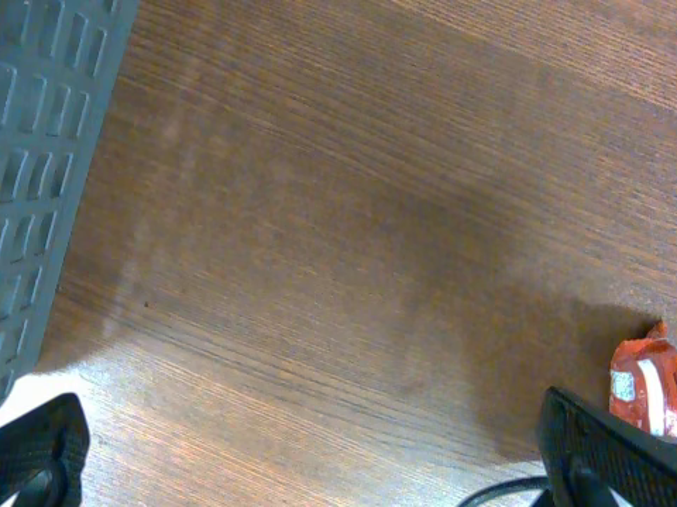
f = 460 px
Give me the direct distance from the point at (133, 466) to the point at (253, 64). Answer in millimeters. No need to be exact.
approximately 311 mm
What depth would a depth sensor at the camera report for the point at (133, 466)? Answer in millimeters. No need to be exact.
approximately 343 mm
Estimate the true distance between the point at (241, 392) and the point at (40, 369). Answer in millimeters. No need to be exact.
approximately 158 mm
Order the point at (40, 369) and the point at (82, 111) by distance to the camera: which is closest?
the point at (82, 111)
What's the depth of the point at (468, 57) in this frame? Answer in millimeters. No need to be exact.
approximately 297 mm
